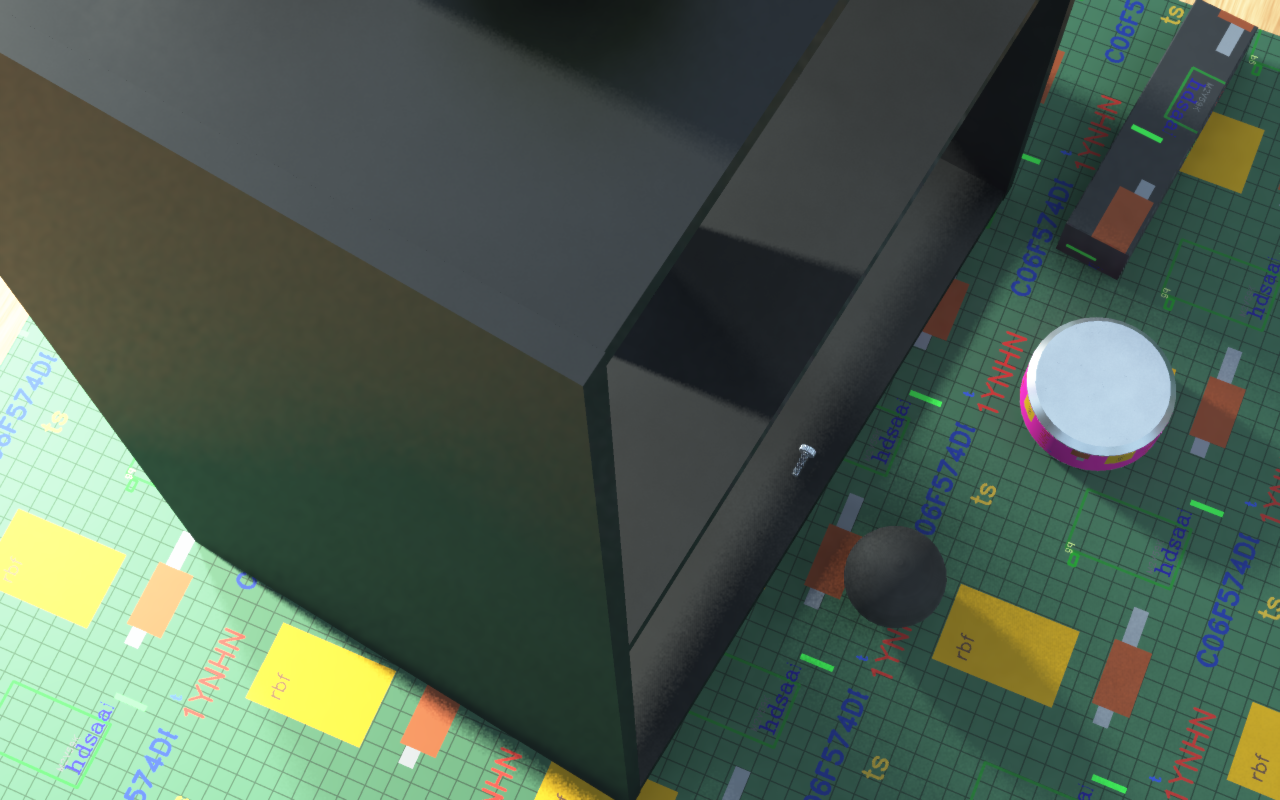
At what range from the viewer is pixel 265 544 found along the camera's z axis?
1.07 meters

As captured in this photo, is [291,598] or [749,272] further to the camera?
[291,598]

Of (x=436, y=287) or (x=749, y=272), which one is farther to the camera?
(x=749, y=272)

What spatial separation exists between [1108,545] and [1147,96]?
0.901ft

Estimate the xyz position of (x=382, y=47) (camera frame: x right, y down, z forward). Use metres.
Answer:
(-0.071, -0.098, 0.580)

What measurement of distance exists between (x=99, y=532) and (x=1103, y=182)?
62.1cm

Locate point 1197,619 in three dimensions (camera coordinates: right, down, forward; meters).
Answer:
(0.314, 0.124, 1.181)

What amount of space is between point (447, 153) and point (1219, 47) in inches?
32.32

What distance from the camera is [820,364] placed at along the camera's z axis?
122.7cm

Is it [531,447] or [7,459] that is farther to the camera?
[7,459]

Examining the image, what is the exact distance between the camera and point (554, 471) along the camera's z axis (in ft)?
2.07

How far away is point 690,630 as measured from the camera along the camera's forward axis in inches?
46.12

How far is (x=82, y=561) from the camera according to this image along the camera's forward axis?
1.20 meters

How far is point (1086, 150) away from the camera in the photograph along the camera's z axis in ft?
4.22

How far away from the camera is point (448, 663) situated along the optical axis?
41.97 inches

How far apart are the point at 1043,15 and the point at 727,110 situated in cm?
55.8

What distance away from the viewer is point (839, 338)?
1.23 metres
